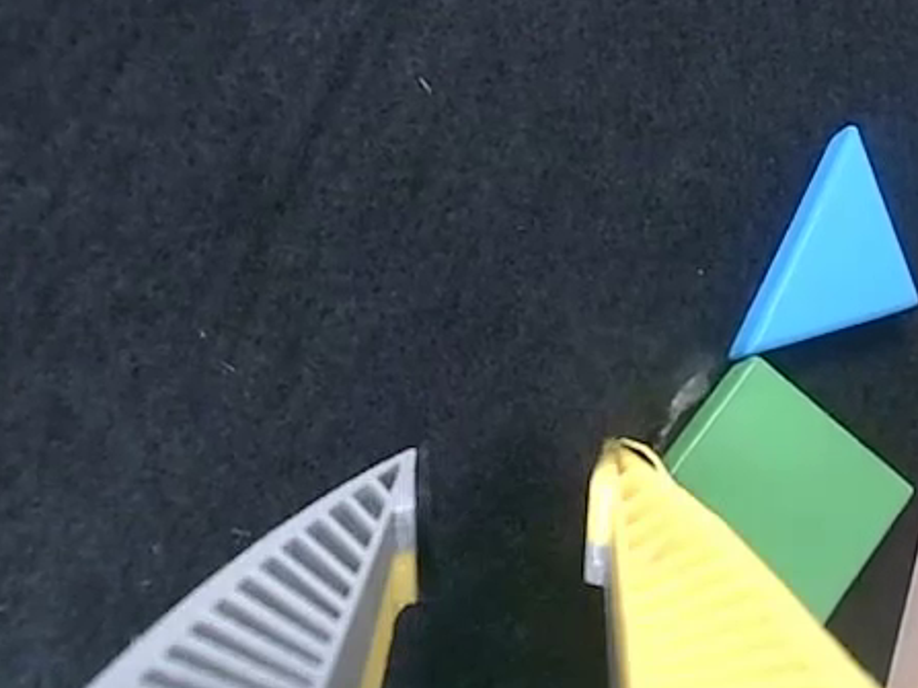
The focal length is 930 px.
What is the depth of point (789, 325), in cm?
15.3
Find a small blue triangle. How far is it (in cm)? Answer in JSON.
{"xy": [836, 276], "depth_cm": 15.5}
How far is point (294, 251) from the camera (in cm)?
15.2
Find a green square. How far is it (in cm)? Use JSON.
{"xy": [765, 456], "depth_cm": 14.8}
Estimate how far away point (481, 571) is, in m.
0.147
